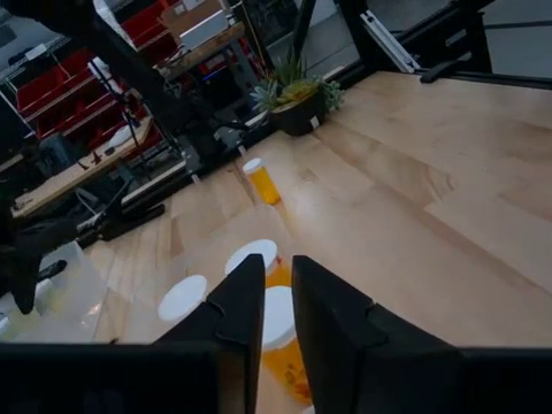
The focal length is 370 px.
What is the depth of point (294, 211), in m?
0.455
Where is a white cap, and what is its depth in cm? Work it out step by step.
Location: (182, 300)
Edge pixels: (162, 319), (204, 277)
Span in pixels = √((204 − 162)² + (319 − 277)²) = 59 px
Physical span ≈ 4.5 cm
Distance from the camera = focal length × physical span ÷ span in pixels = 370 × 4.5 ÷ 59 = 28.2 cm
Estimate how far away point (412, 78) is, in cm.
60.4
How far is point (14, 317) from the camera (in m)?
0.415
